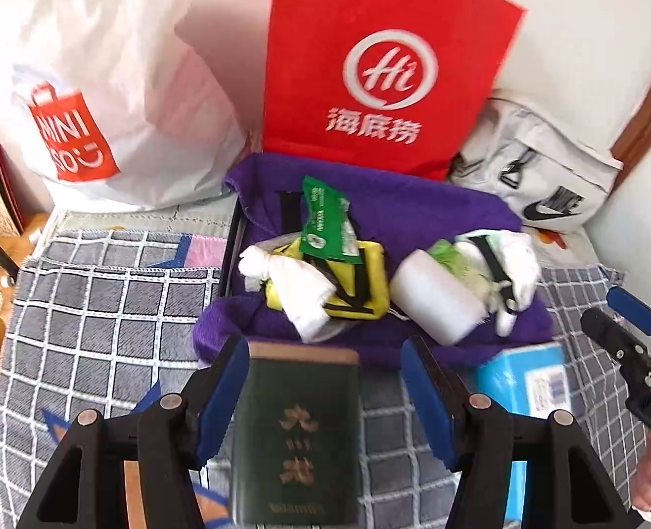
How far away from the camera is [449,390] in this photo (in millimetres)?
78

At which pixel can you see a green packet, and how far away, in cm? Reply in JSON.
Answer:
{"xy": [324, 222], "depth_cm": 27.9}

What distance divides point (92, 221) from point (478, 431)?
1.212ft

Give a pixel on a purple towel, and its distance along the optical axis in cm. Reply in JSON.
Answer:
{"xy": [403, 217], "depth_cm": 34.4}

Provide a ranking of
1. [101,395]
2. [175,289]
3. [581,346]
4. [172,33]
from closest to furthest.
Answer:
[172,33] < [101,395] < [175,289] < [581,346]

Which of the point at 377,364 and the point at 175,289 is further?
the point at 175,289

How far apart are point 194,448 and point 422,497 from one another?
23.3 cm

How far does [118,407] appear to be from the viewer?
187 millimetres

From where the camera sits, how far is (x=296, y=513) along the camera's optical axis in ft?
0.434

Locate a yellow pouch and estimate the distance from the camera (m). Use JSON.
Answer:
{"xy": [360, 281], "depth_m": 0.264}

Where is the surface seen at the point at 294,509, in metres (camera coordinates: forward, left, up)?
(0.133, 0.018, -0.142)

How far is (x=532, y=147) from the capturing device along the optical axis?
303mm

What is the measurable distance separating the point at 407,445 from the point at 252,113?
0.375 metres

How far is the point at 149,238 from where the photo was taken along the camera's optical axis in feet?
0.883

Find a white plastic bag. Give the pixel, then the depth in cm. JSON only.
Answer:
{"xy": [98, 83], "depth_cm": 13.3}

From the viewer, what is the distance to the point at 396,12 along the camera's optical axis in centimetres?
18.3

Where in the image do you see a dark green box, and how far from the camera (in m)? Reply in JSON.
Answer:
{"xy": [299, 435], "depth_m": 0.159}

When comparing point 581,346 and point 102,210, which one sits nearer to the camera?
point 102,210

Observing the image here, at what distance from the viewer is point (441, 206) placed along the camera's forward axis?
0.357m

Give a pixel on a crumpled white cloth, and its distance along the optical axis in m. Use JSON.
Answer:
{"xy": [299, 281], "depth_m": 0.222}

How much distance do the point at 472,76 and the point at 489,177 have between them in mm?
158

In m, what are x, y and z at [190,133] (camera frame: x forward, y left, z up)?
(0.227, 0.117, 0.113)

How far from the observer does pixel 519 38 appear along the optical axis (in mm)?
275
